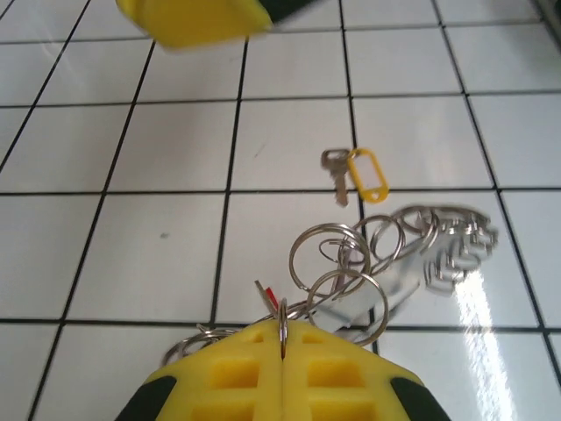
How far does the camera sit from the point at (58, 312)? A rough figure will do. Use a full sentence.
In camera coordinates, the point at (58, 312) has a depth of 229 millimeters.
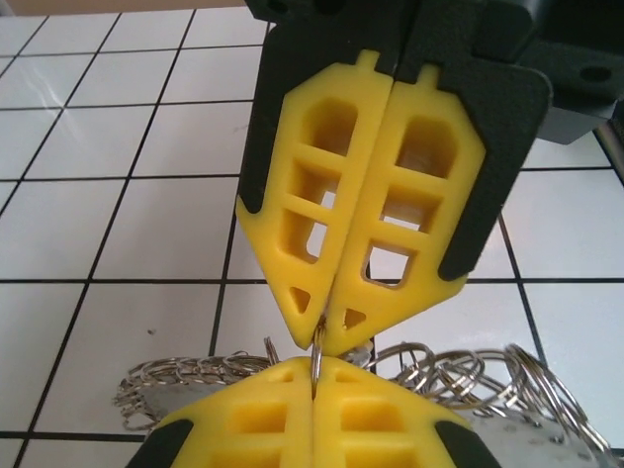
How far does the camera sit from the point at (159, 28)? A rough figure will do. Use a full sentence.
In camera coordinates, the point at (159, 28) has a depth of 480 millimeters.
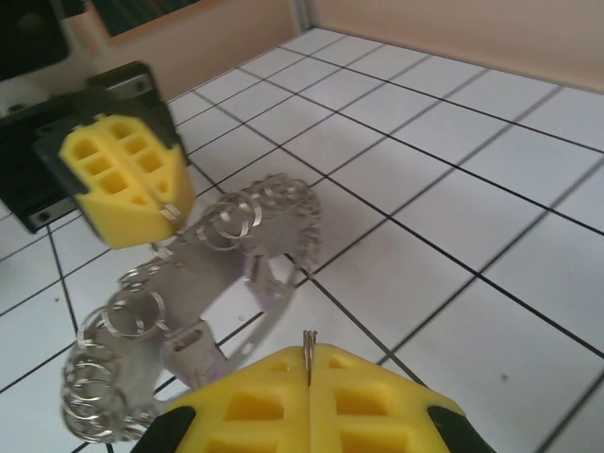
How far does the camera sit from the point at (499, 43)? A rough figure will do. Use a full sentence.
In camera coordinates, the point at (499, 43) has a depth of 522 millimeters.
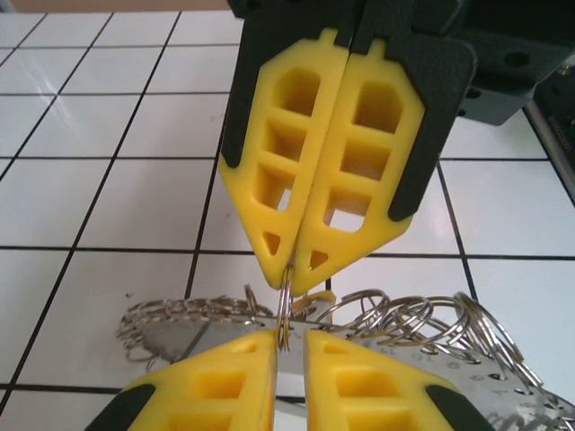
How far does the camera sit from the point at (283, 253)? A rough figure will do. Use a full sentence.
In camera coordinates, the point at (283, 253) has a depth of 93 millimeters.
